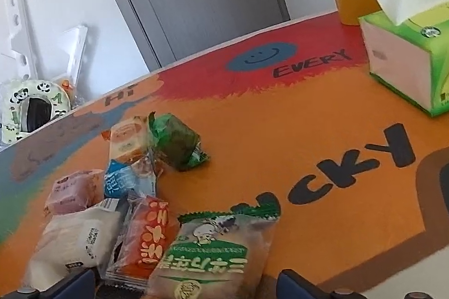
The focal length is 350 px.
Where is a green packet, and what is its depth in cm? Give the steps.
Position in the image: (177, 142)
Opposite edges: (166, 114), (188, 169)
Size in pixels = sqrt((188 - 166)^2 + (169 - 114)^2) = 59 px
Physical size: about 4.5 cm
Distance = focal length * physical size / size in pixels = 350 * 4.5 / 59 = 26.7 cm
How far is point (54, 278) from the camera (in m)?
0.178
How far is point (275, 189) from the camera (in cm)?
21.6
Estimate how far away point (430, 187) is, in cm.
16.2
